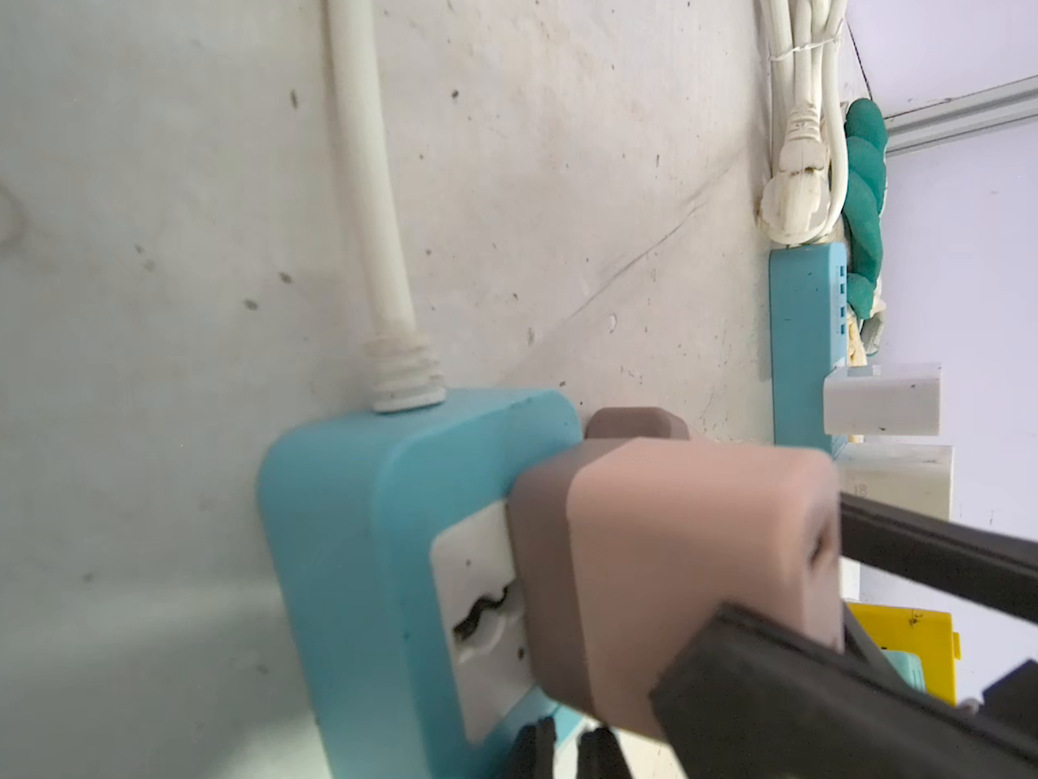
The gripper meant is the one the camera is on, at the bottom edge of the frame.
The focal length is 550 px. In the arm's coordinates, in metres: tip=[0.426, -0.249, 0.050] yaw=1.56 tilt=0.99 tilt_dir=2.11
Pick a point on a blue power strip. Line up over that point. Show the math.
Blue power strip: at (367, 482)
Where the gripper would land: (571, 757)
Gap right in the picture ≈ -0.032 m
Gap up in the picture ≈ 0.046 m
Picture right, in the arm's axes = (cos(yaw), sin(yaw)) = (cos(1.56), sin(1.56)) = (0.011, 1.000)
Picture up, in the arm's axes = (-sin(yaw), cos(yaw)) = (-1.000, 0.011)
Move = gap right × picture right + gap up × picture up = -0.032 × (0.011, 1.000) + 0.046 × (-1.000, 0.011) = (-0.046, -0.031) m
Target = tip + move = (0.426, -0.249) + (-0.046, -0.031) = (0.380, -0.280) m
Length of the move = √((-0.046)² + (-0.031)²) = 0.055 m
Lined up to begin with (within 0.02 m)? 0.055 ≥ 0.02, so no
